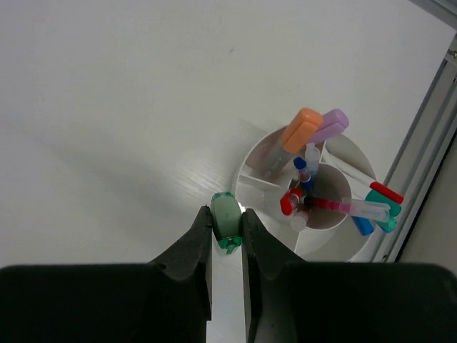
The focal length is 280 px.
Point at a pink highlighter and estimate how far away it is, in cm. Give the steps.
Pixel: (335, 123)
Edge pixels: (313, 135), (346, 115)
Span in the image = √((346 − 313)² + (135 − 115)²) = 39 px
Physical span ≈ 3.4 cm
Depth = focal length × physical span / span in the image = 280 × 3.4 / 39 = 24.4 cm
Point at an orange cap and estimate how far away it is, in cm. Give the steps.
Pixel: (308, 121)
Edge pixels: (284, 150), (315, 111)
Span in the image = √((315 − 284)² + (150 − 111)²) = 50 px
Physical span ≈ 4.7 cm
Depth = focal length × physical span / span in the image = 280 × 4.7 / 50 = 26.3 cm
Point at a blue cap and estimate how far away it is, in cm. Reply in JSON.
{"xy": [298, 162], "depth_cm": 21.1}
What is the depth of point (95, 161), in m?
0.348
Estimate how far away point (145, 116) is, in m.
0.359
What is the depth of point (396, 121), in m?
0.394
